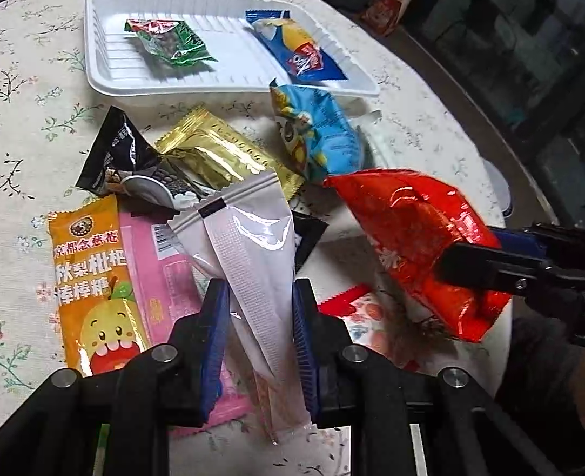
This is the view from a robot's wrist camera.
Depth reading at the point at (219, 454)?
The depth of the point at (219, 454) is 0.131 m.

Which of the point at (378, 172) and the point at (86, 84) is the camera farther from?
When the point at (378, 172) and the point at (86, 84) are compared by camera distance, the farther is the point at (86, 84).

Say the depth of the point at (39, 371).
The point at (39, 371) lies at roughly 0.114 m from the camera.

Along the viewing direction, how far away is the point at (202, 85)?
From the viewpoint of this photo, the point at (202, 85) is 0.202 m away.

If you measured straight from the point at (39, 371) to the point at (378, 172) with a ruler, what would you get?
Measured in 3D, the distance from the point at (39, 371) to the point at (378, 172) is 0.198 m.

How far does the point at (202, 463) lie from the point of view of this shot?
The point at (202, 463) sits 0.125 m from the camera.

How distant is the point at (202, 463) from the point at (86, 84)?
The distance separating the point at (86, 84) and the point at (202, 463) is roughly 0.268 m.

